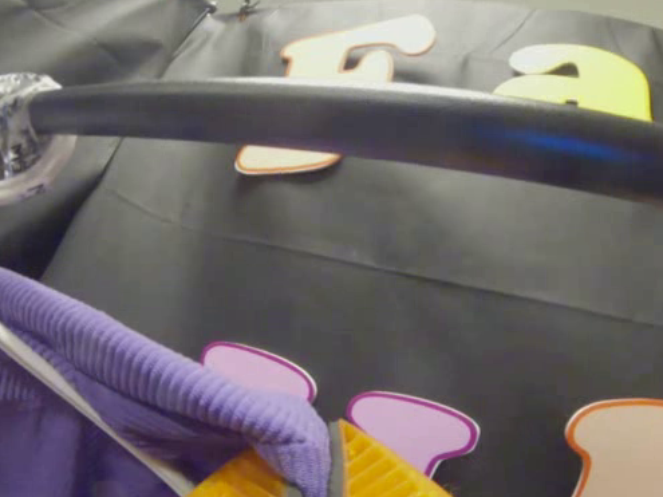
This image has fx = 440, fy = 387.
Question: Where along the depth axis is the black rail at 472,141, counting from the camera? Roughly is fine. Say it as you would aloud.
Answer: seventy-five millimetres

Question: Estimate how far from the lens point 299,157 is. Roughly is fine. Say it as you would aloud.
Answer: five hundred forty-one millimetres

Question: Find which of point 557,196 and point 300,231 lies farther from the camera.
Answer: point 300,231

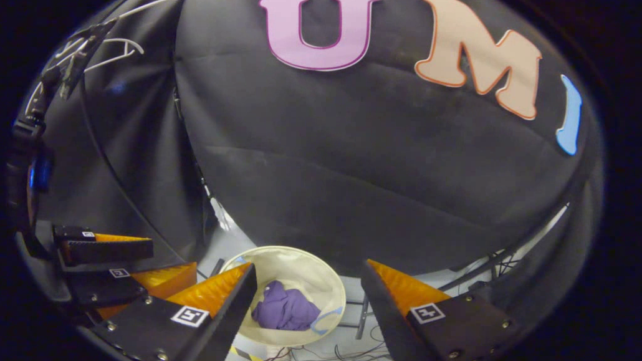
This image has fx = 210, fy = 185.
Question: Where along the depth axis is the hamper at 306,269, counting from the camera? Roughly is fine. Say it as you would aloud.
Answer: six hundred ten millimetres

Question: Estimate how far from the lens point 395,230 is. Roughly is fine. Say it as you would aloud.
Answer: six hundred thirty-five millimetres

Question: Find which of point 442,139 and point 306,186 lies farther from the camera.
Answer: point 306,186

